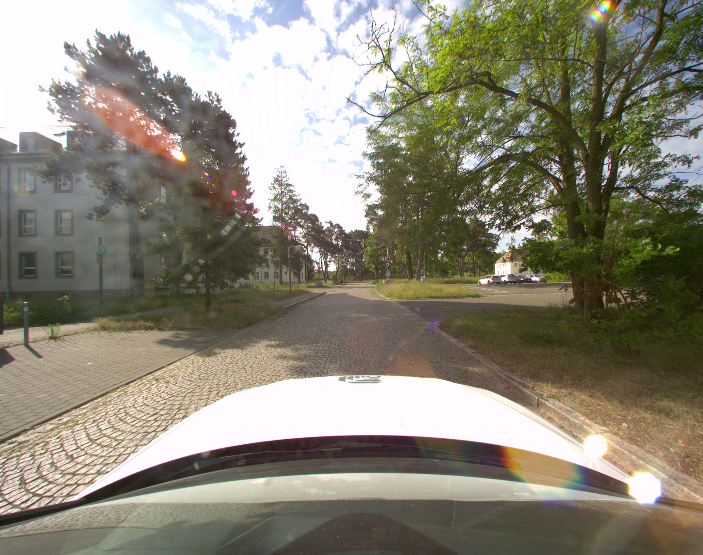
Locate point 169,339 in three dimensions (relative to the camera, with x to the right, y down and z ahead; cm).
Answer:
(-534, 178, 752)

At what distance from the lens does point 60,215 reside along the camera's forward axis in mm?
21884

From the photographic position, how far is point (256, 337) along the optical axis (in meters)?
7.43

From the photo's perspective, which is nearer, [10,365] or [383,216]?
[10,365]

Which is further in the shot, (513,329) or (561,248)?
(513,329)

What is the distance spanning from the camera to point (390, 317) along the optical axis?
1013cm

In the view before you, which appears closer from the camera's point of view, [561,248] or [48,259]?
[561,248]

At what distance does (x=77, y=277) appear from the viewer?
852 inches

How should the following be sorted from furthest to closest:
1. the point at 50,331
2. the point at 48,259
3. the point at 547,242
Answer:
the point at 48,259 > the point at 50,331 > the point at 547,242

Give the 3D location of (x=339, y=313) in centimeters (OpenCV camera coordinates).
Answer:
(-71, 159, 1121)

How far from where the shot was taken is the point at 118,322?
9.33 m

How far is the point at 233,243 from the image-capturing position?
11.6 m

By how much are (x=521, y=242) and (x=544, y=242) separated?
114 centimetres

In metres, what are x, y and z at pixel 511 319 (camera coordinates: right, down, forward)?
(4.40, 1.23, 7.49)

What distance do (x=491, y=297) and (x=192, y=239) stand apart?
17.8 metres

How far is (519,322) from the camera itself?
7055 millimetres

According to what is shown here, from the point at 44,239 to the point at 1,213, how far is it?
415 centimetres

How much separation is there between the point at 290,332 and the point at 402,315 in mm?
5008

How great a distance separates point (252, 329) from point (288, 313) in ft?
11.6

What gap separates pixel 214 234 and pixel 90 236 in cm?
1844

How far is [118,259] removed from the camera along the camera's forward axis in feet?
71.1

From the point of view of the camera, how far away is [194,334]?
27.0ft

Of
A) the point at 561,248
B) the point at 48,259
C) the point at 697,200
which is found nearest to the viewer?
the point at 561,248
